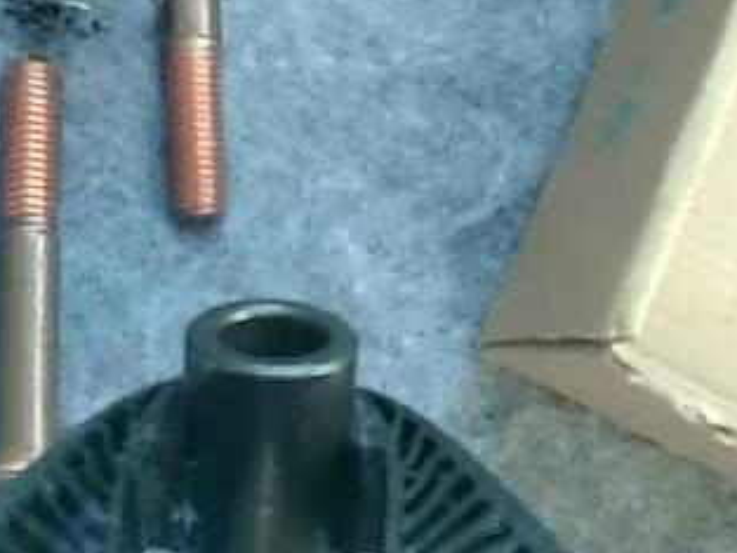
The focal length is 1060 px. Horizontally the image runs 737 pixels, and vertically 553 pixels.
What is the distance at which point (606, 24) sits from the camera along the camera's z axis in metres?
0.197

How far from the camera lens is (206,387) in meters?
0.115

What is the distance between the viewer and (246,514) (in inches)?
4.61

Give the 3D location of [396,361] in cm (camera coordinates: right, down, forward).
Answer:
(0.5, 1.4, 18.1)

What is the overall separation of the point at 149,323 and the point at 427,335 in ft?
0.155

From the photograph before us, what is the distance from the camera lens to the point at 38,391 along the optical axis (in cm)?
16.0

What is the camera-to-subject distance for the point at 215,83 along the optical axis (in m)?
0.173

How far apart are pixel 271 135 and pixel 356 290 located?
1.19 inches

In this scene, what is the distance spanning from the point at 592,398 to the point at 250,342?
6.8 centimetres

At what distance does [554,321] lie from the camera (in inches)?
5.95

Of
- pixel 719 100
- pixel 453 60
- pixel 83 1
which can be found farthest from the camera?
pixel 453 60

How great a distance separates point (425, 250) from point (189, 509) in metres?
0.078

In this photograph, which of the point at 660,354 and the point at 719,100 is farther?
the point at 660,354

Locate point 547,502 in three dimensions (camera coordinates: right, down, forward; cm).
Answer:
(3.0, 3.8, 18.5)

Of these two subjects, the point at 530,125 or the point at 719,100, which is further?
the point at 530,125

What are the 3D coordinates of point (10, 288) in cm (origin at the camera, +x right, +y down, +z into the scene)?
(-5.5, 0.2, 16.2)

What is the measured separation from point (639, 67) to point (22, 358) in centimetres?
10.6

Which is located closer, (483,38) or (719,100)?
(719,100)

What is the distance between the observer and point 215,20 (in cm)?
17.3

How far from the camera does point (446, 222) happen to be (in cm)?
18.6

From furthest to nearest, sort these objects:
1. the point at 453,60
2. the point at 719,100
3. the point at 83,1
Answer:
the point at 453,60
the point at 83,1
the point at 719,100

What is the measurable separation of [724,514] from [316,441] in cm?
10.4

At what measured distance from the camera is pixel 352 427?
0.398 ft
